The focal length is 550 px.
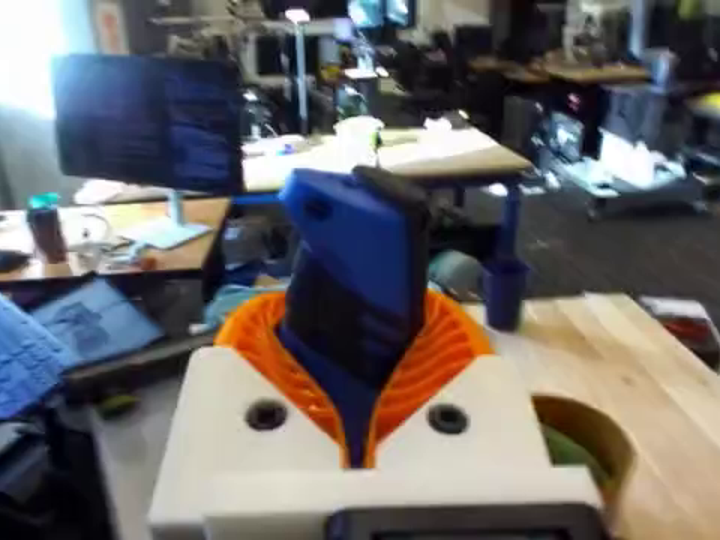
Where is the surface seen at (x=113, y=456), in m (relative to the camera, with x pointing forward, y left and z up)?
(0.305, 0.139, -0.105)

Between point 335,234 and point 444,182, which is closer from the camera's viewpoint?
point 335,234

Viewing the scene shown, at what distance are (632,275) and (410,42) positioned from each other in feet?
10.007

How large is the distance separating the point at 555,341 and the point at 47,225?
1436mm

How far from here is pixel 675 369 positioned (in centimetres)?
80.2

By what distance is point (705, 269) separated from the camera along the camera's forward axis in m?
3.083

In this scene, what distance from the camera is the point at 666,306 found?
147.2 centimetres

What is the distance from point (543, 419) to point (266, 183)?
1856mm

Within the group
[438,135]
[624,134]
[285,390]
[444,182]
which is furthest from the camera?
[624,134]

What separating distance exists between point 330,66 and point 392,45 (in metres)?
0.880

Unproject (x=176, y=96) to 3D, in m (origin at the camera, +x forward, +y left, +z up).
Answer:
(1.511, 0.514, 0.486)

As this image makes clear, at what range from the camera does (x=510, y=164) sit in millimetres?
2434

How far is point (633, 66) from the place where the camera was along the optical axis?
434.4cm

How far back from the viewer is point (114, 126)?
1.595 meters

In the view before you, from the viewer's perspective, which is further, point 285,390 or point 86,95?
point 86,95

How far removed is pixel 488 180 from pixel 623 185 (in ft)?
7.265

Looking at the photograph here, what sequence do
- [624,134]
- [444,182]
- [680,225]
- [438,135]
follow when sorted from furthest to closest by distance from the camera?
[624,134]
[680,225]
[438,135]
[444,182]

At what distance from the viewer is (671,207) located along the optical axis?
158.67 inches

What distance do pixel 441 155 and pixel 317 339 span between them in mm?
2535

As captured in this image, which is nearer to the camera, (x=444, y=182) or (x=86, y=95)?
(x=86, y=95)

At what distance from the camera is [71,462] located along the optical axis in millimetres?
337

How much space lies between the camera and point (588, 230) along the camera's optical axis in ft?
12.015

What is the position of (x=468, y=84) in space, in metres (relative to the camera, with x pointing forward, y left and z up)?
(5.151, -1.014, 1.737)
